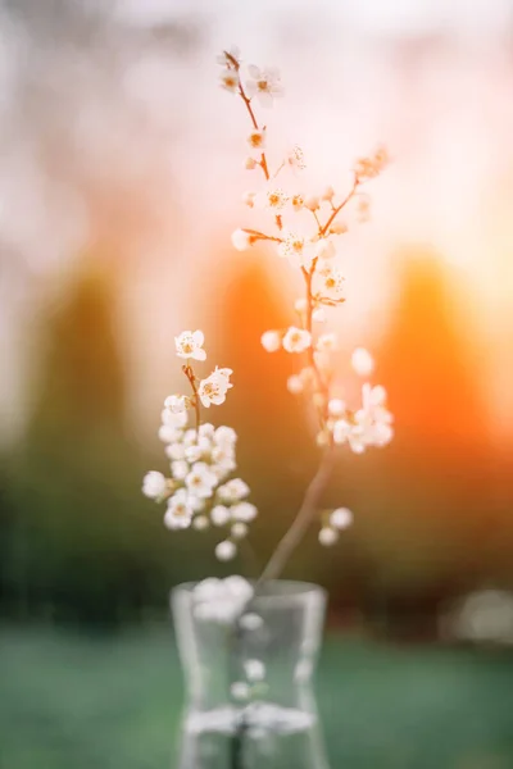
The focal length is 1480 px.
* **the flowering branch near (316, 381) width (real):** 10.6 cm
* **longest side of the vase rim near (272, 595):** 8.3 cm
